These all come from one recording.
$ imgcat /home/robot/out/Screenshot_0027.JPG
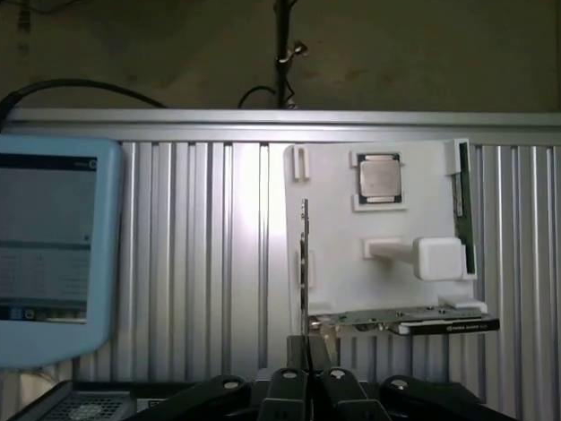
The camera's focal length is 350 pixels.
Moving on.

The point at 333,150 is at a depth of 0.384 m.
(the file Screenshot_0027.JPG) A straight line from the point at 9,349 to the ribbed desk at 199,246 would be 0.203 m long.
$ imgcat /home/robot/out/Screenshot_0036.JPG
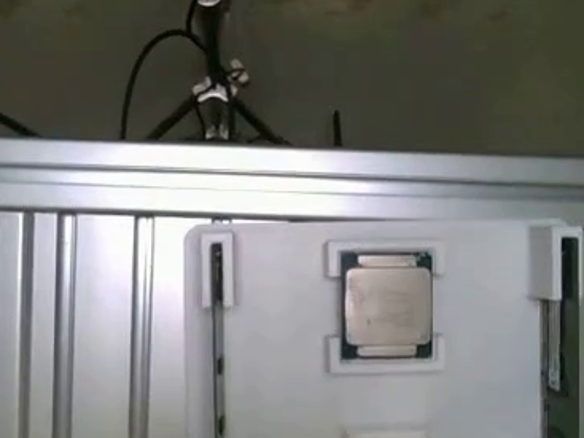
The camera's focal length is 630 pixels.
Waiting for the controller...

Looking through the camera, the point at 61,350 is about 0.309 m away.
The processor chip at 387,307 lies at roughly 0.307 m from the camera.
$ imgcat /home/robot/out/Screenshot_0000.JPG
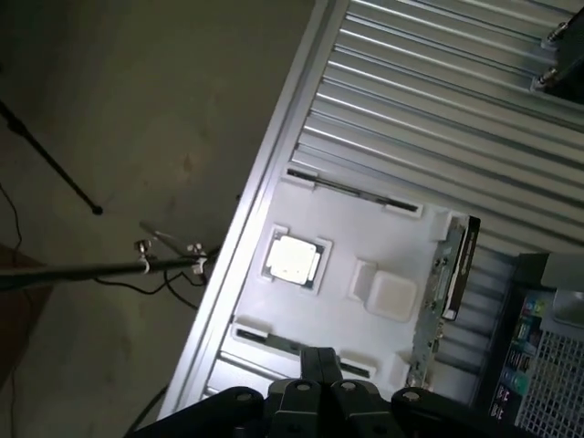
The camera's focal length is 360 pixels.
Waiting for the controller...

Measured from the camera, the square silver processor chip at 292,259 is 0.364 m away.
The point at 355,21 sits 0.408 m from the camera.
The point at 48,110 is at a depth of 1.362 m.
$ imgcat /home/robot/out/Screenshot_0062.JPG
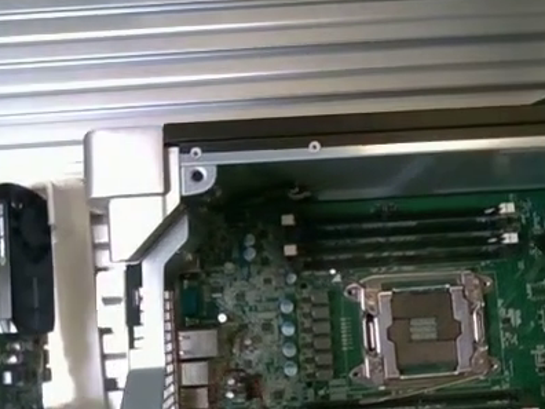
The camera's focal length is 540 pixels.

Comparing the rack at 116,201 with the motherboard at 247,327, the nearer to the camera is the rack.
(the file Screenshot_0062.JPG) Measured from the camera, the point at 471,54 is 0.420 m away.
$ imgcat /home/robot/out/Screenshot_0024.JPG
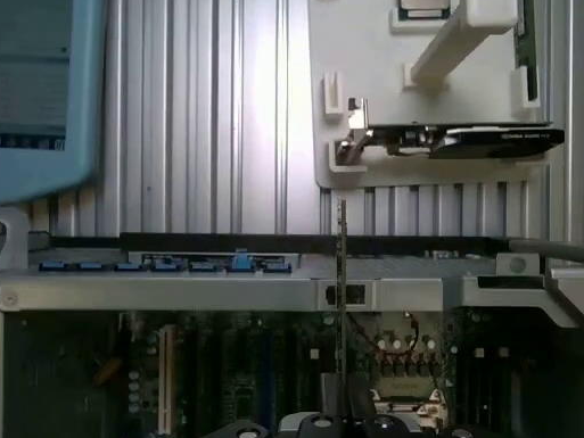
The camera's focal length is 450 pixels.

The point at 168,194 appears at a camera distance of 0.397 m.
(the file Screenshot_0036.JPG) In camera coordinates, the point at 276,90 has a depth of 1.206 m.
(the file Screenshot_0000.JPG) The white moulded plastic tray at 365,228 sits 0.376 m from the camera.
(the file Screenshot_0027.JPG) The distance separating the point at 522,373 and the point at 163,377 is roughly 0.389 m.
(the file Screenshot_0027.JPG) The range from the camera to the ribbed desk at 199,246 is 0.381 m.
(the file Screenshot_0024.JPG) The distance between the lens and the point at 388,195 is 0.398 m.
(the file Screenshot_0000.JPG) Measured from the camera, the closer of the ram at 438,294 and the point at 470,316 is the ram at 438,294.
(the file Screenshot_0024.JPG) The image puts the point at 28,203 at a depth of 0.395 m.
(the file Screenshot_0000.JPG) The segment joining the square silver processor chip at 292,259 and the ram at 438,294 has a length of 0.140 m.
